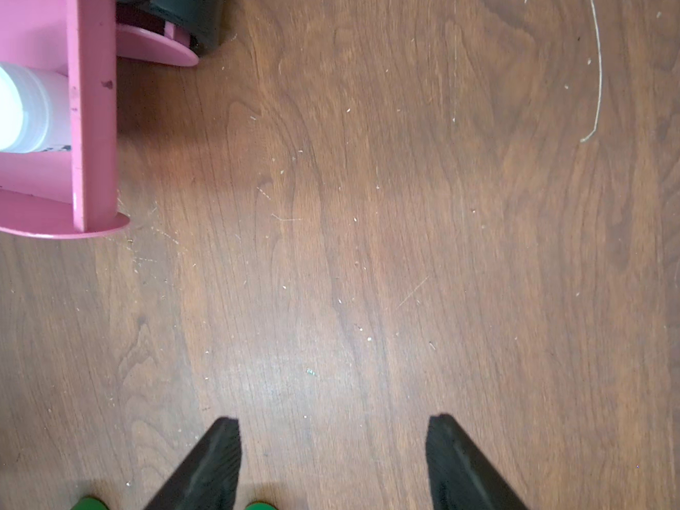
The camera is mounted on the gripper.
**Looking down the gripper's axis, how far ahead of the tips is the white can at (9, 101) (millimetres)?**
About 77 millimetres

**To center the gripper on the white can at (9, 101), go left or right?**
Left

